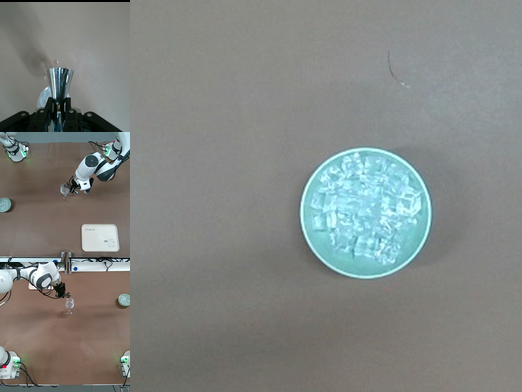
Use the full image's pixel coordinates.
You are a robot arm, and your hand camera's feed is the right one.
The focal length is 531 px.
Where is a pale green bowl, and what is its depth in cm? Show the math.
Pixel: (306, 213)
Opposite edges: (301, 205), (431, 221)
Size in the image = √((431 - 301)² + (221 - 205)²) = 131 px
Physical size ≈ 13.5 cm
Depth = focal length · physical size / size in the image = 531 · 13.5 / 131 = 54.7 cm
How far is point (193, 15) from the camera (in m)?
0.568
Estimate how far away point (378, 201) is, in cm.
55.5
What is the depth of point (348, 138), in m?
0.581
